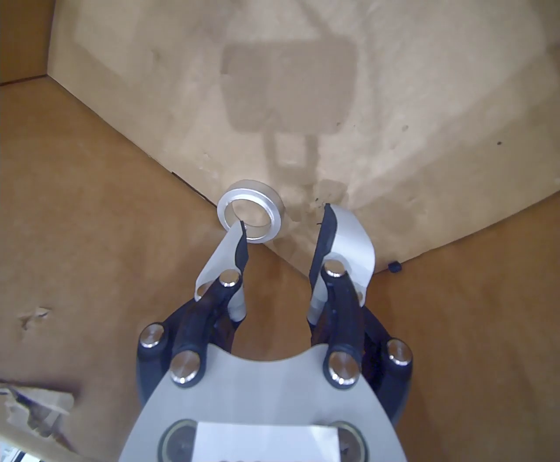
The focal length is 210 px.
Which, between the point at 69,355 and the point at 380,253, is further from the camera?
the point at 380,253

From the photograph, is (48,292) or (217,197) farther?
(217,197)

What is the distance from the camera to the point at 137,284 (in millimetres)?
116

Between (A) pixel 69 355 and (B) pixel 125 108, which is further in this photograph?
(B) pixel 125 108

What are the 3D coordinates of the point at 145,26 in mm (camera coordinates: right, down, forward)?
(-64, -100, 100)

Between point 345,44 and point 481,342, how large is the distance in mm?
169

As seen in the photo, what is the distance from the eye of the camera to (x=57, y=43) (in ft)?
0.365

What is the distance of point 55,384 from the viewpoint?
0.252ft

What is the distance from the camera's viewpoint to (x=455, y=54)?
80 mm

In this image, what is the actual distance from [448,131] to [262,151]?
0.103 metres

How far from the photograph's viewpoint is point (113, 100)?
5.11 inches

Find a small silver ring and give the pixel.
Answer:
[250,216]

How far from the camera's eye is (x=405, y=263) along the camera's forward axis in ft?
0.539

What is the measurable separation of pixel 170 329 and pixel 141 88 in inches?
5.29

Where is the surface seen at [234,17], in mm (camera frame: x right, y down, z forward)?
(-16, -94, 91)

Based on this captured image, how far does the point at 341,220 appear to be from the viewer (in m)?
0.102

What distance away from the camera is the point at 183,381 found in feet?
0.175

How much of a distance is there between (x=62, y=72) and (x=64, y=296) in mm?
142
